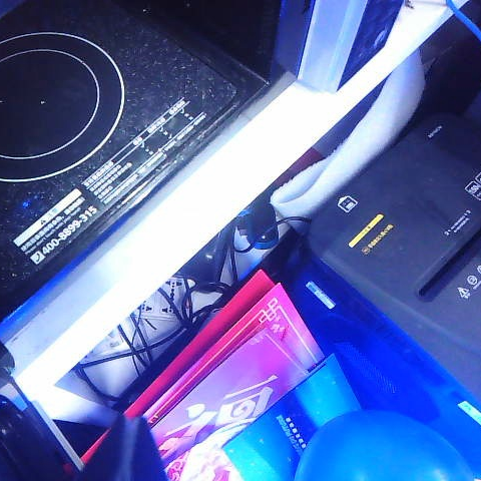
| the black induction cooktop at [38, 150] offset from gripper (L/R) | 10.5 cm to the left. |
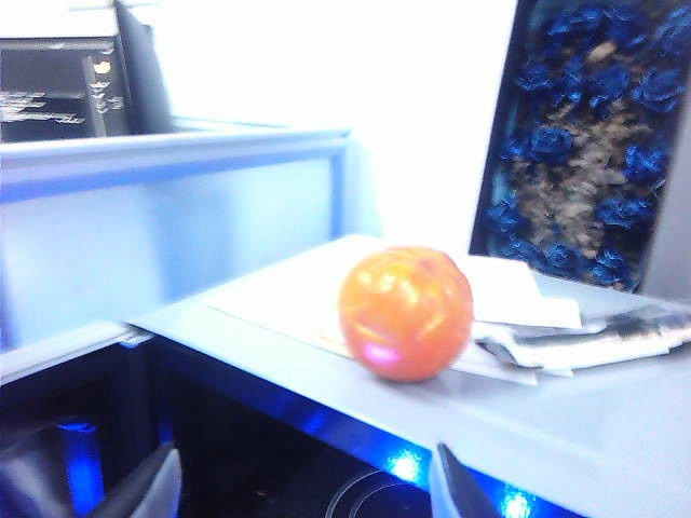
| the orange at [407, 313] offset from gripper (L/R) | 3.4 cm to the right. |
